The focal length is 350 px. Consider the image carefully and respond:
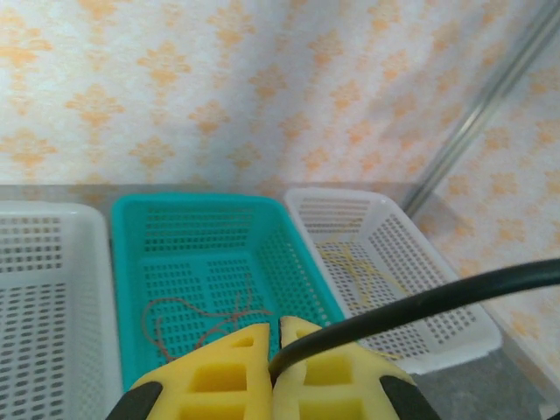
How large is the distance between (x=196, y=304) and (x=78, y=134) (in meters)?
0.276

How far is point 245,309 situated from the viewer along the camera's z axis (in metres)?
0.522

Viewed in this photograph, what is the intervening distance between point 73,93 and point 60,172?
11.2 centimetres

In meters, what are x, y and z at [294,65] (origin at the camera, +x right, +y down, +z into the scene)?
(0.026, -0.203, 0.477)

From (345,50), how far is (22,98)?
40.9 cm

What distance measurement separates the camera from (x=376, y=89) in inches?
22.53

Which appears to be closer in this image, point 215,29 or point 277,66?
point 215,29

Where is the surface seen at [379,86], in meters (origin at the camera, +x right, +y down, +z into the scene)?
(0.172, -0.207, 0.569)

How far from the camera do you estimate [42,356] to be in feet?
1.258

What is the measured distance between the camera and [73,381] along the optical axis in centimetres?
37.4

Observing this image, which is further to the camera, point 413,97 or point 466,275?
point 466,275

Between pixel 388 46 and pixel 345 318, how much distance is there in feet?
1.331

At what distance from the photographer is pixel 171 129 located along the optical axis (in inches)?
18.30

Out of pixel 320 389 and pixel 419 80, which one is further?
pixel 419 80

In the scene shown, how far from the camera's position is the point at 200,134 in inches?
19.25

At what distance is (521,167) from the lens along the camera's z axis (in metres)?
0.665

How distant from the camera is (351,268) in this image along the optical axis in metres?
0.667

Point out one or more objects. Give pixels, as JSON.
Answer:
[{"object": "yellow cable", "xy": [359, 263]}, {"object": "black cable", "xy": [420, 306]}]
